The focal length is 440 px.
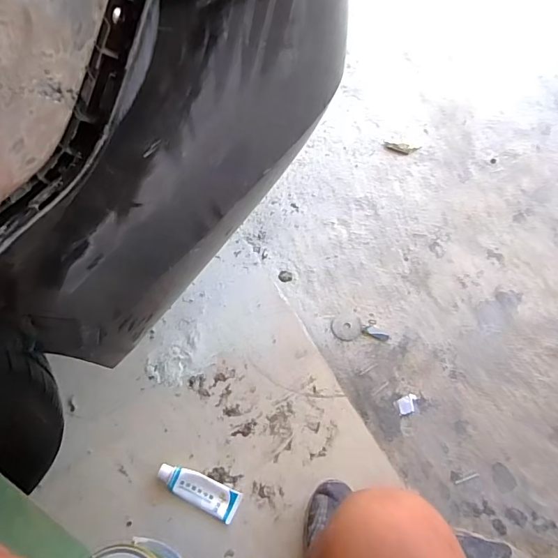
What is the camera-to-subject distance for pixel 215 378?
941 mm

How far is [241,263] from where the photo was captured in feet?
3.595

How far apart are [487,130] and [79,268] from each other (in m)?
1.271

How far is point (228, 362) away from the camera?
37.81 inches

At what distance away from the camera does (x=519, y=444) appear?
34.13 inches

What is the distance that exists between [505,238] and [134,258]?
3.162 ft

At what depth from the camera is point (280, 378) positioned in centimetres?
93.5

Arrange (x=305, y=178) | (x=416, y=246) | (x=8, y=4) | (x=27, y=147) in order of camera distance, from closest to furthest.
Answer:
(x=8, y=4) → (x=27, y=147) → (x=416, y=246) → (x=305, y=178)

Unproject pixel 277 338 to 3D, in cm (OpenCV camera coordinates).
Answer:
(-0.2, 13.2, 98.6)

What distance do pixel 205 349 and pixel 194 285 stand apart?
167 millimetres

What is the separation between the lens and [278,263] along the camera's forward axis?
1.098 m

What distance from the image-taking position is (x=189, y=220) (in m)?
0.539

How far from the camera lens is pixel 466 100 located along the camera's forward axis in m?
1.408

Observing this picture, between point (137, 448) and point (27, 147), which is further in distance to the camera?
point (137, 448)

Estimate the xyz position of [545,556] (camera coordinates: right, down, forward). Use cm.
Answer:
(46.0, 47.9, 76.6)

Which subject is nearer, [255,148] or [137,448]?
[255,148]

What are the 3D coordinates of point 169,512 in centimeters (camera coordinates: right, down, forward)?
(-19.9, 42.3, 80.7)

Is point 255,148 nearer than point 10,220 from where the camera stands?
No

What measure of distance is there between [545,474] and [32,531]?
34.73 inches

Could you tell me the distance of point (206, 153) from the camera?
1.659 ft

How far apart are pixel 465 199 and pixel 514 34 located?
2.485 feet

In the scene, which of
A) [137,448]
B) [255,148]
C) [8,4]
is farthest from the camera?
[137,448]

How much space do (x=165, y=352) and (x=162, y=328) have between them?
0.061 metres
